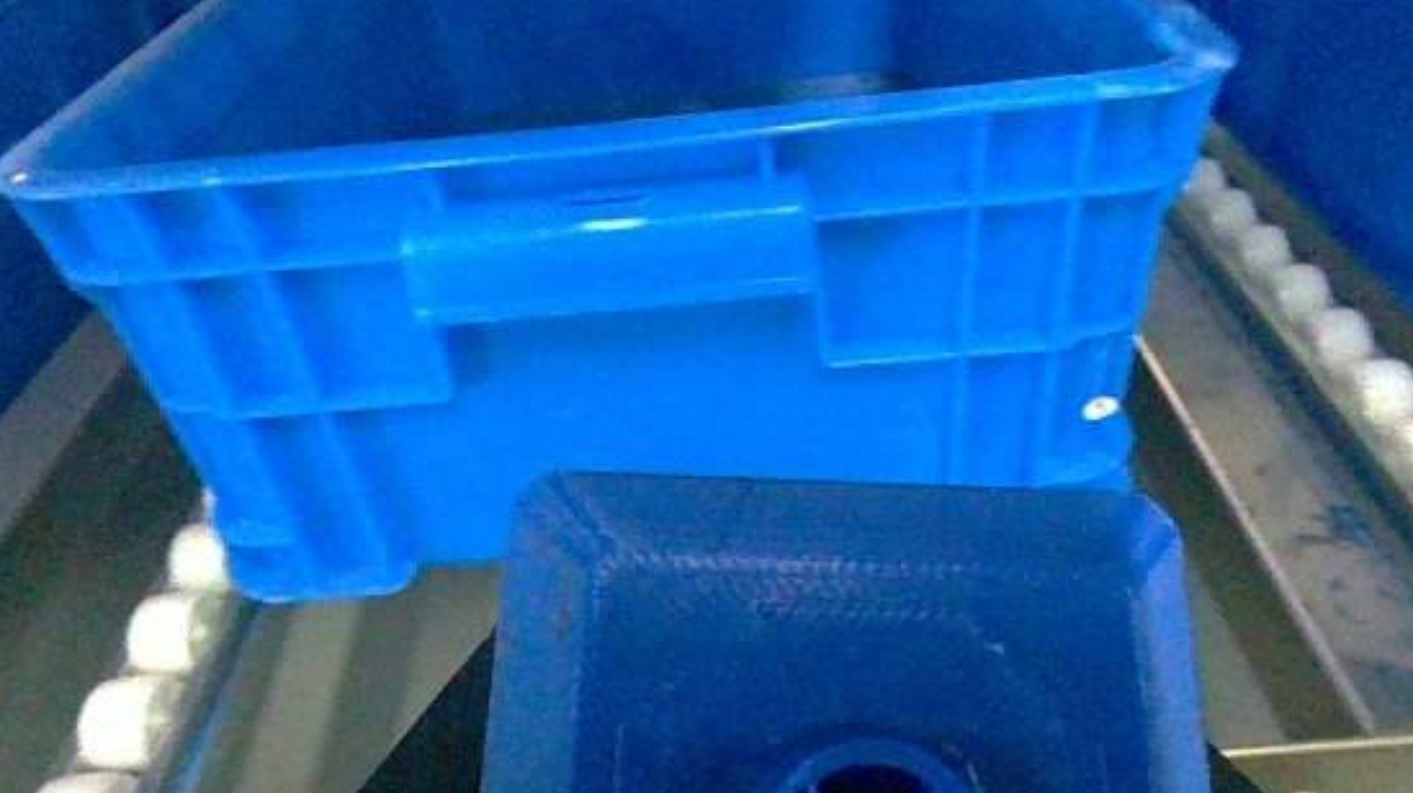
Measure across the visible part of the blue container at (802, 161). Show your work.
True size: about 29.8 cm
Edges: (68, 277), (1210, 97)
Size in pixels = sqrt((1210 - 68)^2 + (277 - 97)^2) = 1156 px
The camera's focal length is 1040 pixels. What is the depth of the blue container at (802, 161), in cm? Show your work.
Depth = focal length * true size / size in pixels = 1040 * 29.8 / 1156 = 26.8 cm
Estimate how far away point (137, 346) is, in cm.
29.4
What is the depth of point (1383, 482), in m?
0.392
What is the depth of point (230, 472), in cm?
32.6
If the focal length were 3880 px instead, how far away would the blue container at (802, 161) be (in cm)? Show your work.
Depth = focal length * true size / size in pixels = 3880 * 29.8 / 1156 = 100.0 cm
